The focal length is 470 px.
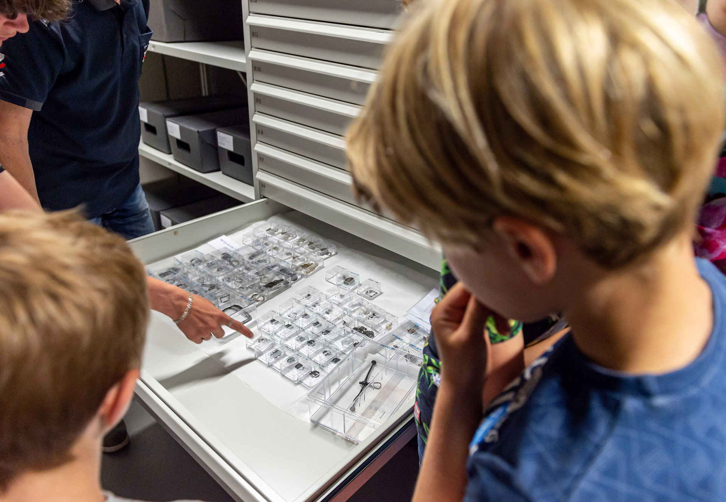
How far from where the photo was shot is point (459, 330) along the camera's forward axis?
17.4 inches

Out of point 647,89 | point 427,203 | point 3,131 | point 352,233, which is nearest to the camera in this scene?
point 647,89

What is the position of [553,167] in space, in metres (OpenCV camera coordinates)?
(0.10, -0.04, 0.25)

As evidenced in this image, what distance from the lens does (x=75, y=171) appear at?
1.35 m

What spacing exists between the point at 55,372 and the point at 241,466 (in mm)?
369

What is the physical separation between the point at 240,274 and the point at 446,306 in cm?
86

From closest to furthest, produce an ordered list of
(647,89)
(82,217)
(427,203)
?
(647,89)
(427,203)
(82,217)

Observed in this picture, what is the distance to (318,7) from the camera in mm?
1058

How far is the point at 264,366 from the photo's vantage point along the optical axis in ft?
3.22

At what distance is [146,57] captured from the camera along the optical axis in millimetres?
1937

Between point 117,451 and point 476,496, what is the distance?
4.86ft

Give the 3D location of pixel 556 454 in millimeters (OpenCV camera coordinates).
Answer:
(130, 137, 319)

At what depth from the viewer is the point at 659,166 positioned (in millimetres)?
255

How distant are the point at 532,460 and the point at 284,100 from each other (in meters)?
1.13

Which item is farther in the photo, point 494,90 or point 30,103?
point 30,103

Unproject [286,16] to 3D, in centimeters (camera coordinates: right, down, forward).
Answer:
(-19, -57, 115)

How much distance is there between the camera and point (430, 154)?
273 mm

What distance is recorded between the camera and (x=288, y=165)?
1.34 m

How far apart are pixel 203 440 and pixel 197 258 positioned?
0.64 meters

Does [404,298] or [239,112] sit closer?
[404,298]

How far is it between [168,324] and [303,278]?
349 millimetres

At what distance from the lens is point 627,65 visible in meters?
0.24
